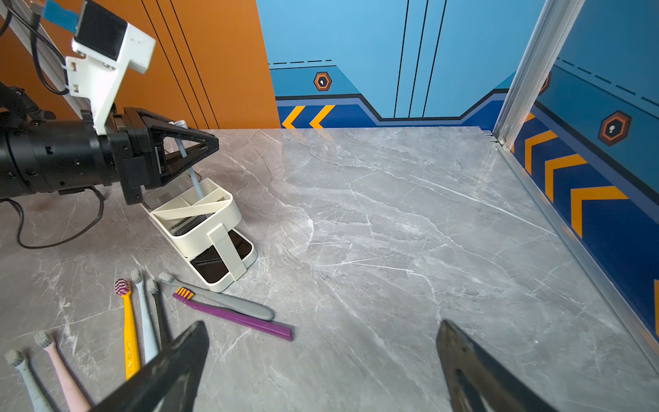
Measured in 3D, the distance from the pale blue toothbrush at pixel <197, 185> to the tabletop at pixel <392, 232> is 29.5 centimeters.
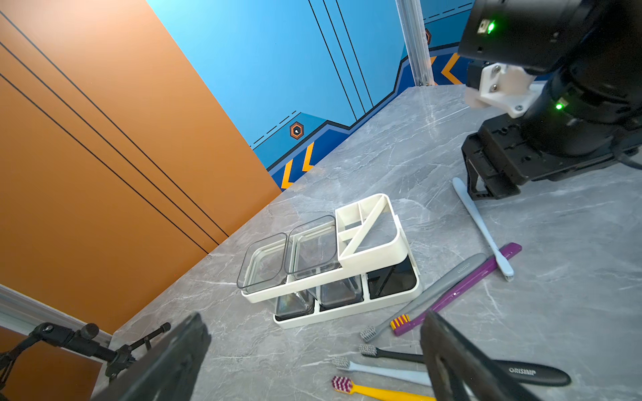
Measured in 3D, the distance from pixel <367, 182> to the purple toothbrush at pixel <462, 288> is 27.9 centimeters.
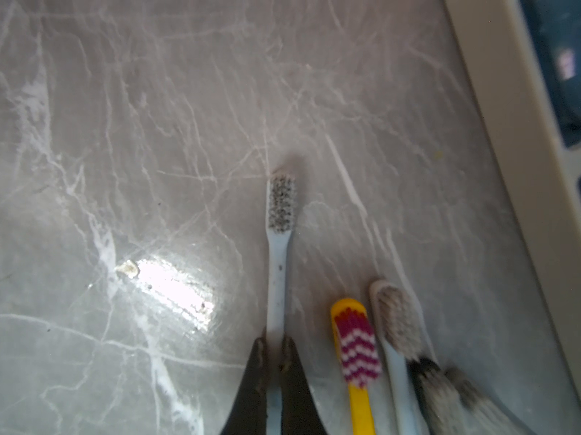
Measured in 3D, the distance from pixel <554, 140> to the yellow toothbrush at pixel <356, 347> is 8.3 centimeters.
